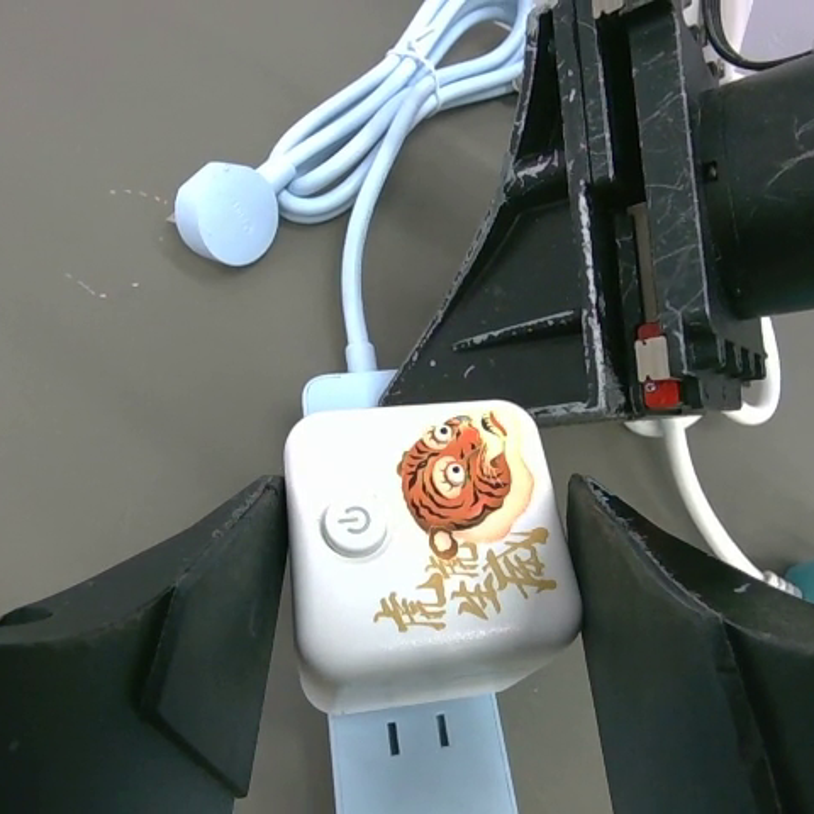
**Say whether the pale blue power strip near (428,758) is less than 150 mm from the pincer tips. Yes or no?**
yes

